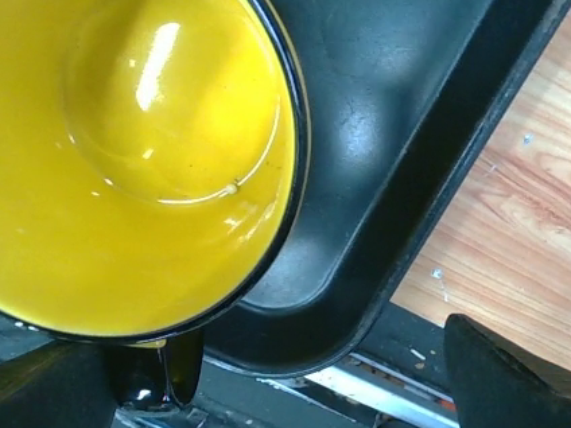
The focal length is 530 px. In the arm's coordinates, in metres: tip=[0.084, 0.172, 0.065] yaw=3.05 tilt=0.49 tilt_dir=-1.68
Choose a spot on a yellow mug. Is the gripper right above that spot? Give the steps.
Yellow mug: pixel (94, 121)
Spot straight below the gripper: (289, 259)
Error right in the image: about -0.058 m
Error up in the image: about 0.053 m
Image right, in the arm's axes = (cos(yaw), sin(yaw)) = (cos(3.05), sin(3.05)) = (-0.996, 0.091)
Image up, in the arm's axes = (-sin(yaw), cos(yaw)) = (-0.091, -0.996)
Move = error right * image right + error up * image up = -0.058 * (-0.996, 0.091) + 0.053 * (-0.091, -0.996) = (0.053, -0.058) m
Target = tip + move = (0.084, 0.172) + (0.053, -0.058) = (0.137, 0.114) m
Distance to move = sqrt(0.053^2 + (-0.058)^2) = 0.079 m
Lined up (within 0.02 m)? 0.079 >= 0.02, so no
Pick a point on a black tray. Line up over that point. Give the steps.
Black tray: pixel (418, 38)
Spot straight below the gripper: (289, 259)
Error right in the image: about 0.042 m
Error up in the image: about 0.077 m
Image right, in the arm's axes = (cos(yaw), sin(yaw)) = (cos(3.05), sin(3.05)) = (-0.996, 0.091)
Image up, in the arm's axes = (-sin(yaw), cos(yaw)) = (-0.091, -0.996)
Move = error right * image right + error up * image up = 0.042 * (-0.996, 0.091) + 0.077 * (-0.091, -0.996) = (-0.049, -0.073) m
Target = tip + move = (0.084, 0.172) + (-0.049, -0.073) = (0.035, 0.099) m
Distance to move = sqrt((-0.049)^2 + (-0.073)^2) = 0.088 m
Lined up before moving (within 0.02 m)? 0.088 >= 0.02, so no
